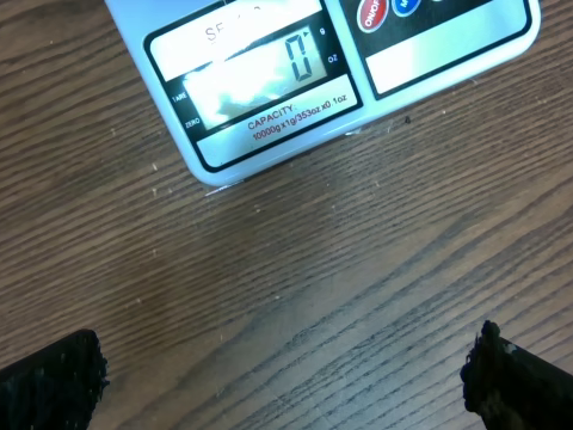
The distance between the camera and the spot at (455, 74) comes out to 6 inches.
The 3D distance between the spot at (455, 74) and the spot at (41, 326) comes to 8 inches.
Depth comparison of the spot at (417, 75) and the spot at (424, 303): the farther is the spot at (424, 303).
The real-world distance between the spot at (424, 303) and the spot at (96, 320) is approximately 6 inches.
